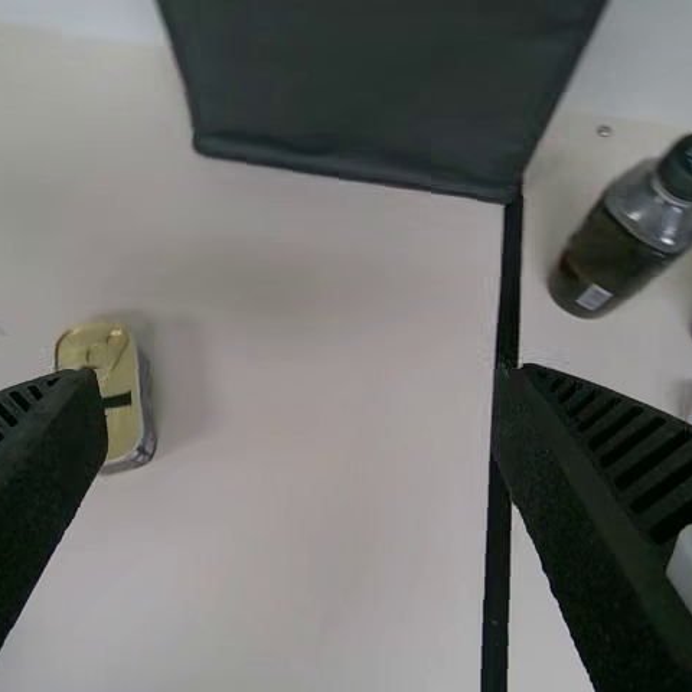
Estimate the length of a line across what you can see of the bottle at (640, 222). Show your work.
Actual size: about 6.6 cm
Opposite edges: (610, 186), (672, 260)
Size in pixels = sqrt((672 - 610)^2 + (260 - 186)^2) = 97 px
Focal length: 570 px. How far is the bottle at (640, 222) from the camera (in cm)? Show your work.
Distance = focal length * actual size / size in pixels = 570 * 6.6 / 97 = 38.8 cm
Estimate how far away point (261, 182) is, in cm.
51.7
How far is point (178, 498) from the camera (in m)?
0.407
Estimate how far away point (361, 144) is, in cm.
49.1
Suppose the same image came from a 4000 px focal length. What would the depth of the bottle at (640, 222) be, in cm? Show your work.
Distance = focal length * actual size / size in pixels = 4000 * 6.6 / 97 = 272.2 cm
